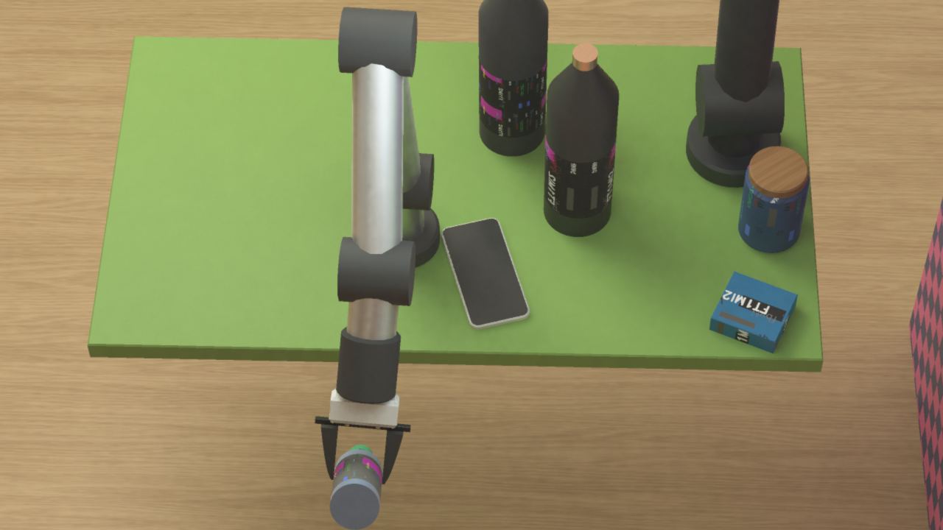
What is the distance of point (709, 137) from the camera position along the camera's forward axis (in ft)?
9.859

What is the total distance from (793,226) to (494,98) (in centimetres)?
41.5

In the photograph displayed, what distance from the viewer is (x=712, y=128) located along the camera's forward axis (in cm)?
293.1

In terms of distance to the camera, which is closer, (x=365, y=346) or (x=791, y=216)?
(x=365, y=346)

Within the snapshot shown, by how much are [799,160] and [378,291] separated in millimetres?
659

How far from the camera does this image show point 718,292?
2.919m

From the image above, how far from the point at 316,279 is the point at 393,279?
0.468 m

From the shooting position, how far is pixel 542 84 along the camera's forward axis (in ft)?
9.716

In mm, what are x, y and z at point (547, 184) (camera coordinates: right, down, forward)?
(96, -102, 2927)

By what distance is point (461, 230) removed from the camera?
2.969 m

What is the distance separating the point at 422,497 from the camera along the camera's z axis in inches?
139.12

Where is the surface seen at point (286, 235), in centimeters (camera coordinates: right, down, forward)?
(-23.8, -3.8, 297.5)

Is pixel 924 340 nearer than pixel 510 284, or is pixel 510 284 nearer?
pixel 510 284

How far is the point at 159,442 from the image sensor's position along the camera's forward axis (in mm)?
3594

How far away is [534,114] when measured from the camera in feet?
9.819

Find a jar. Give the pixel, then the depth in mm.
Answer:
(773, 199), 2862 mm

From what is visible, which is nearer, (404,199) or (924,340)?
(404,199)

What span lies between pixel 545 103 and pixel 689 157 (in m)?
0.202

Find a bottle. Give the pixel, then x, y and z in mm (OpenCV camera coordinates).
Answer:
(580, 146), at (134, -145, 2818)
